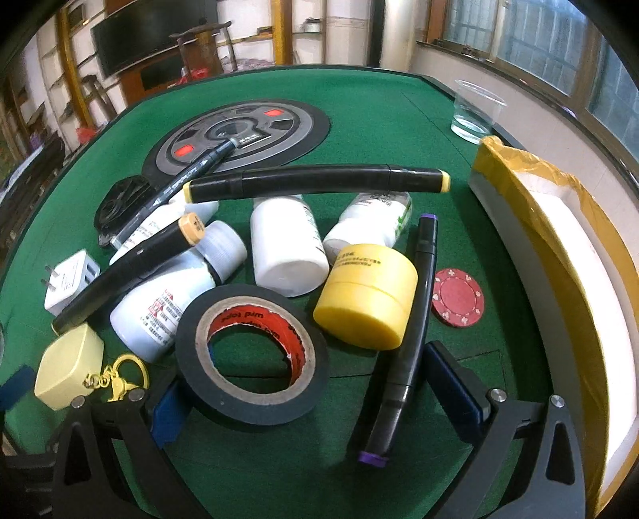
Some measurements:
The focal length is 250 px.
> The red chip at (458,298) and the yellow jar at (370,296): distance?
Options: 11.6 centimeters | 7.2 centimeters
7.2 centimeters
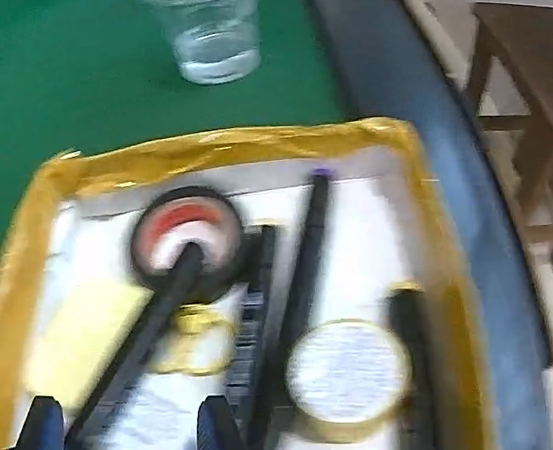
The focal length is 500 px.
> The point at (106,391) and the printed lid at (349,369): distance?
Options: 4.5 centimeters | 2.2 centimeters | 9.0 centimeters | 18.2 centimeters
9.0 centimeters
